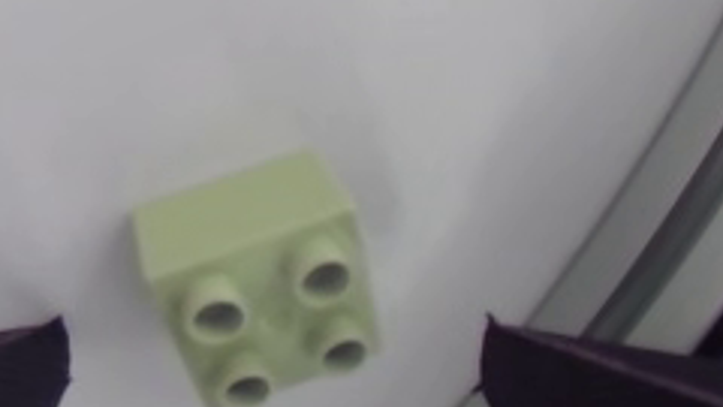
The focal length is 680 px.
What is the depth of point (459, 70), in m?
0.113
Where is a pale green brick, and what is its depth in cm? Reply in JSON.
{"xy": [251, 287], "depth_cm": 9.6}
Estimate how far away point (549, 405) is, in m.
0.080
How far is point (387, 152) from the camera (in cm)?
11.7
